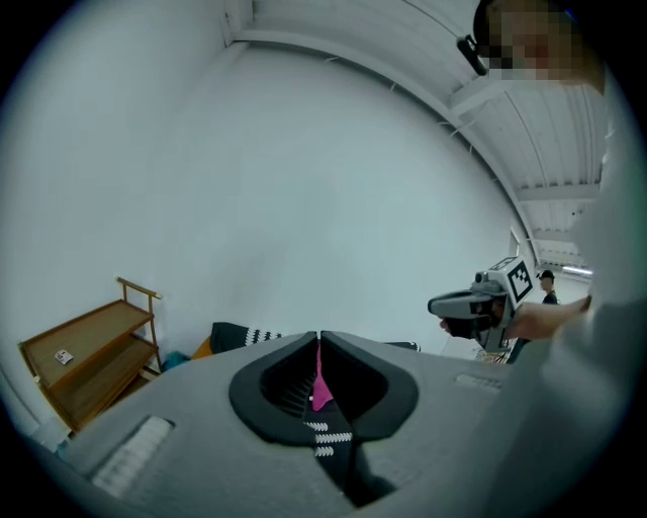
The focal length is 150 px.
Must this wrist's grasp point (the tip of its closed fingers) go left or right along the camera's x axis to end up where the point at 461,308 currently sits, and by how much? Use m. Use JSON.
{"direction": "right", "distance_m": 0.235}

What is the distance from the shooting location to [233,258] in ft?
2.626

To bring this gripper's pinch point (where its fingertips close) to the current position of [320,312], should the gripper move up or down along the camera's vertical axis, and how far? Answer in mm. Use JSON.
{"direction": "down", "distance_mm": 303}

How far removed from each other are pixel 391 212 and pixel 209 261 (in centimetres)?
125.7

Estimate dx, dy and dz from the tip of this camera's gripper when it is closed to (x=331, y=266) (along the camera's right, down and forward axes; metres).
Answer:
(0.042, 0.003, 0.852)

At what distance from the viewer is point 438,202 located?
121.4 cm

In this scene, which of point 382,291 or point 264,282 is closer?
point 264,282

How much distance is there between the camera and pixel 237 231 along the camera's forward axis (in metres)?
0.794

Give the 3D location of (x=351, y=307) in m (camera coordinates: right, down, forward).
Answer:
(0.195, 0.344, 1.024)

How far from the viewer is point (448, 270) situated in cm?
132.1

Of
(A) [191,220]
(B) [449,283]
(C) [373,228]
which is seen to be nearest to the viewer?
(A) [191,220]

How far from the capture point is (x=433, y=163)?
1.173m

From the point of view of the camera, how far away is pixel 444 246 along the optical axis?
1275 millimetres

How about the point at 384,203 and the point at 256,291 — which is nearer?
the point at 256,291

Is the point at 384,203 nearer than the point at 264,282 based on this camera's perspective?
No

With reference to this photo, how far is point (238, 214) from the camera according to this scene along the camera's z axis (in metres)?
0.787

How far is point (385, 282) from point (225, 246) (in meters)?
1.098

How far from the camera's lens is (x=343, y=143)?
91.7 centimetres

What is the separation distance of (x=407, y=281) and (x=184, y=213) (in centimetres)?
164.1

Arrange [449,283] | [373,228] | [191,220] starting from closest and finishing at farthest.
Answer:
1. [191,220]
2. [373,228]
3. [449,283]

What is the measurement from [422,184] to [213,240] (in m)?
1.642

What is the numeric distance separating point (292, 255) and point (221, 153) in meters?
0.773

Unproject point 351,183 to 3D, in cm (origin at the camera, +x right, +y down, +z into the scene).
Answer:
(18.9, -49.9, 95.8)

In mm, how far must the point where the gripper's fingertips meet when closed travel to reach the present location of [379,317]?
1153

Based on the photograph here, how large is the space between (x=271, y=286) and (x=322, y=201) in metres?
0.606

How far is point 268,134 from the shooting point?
77.7 cm

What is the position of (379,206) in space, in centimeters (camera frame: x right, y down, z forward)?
(40.5, -36.6, 103.0)
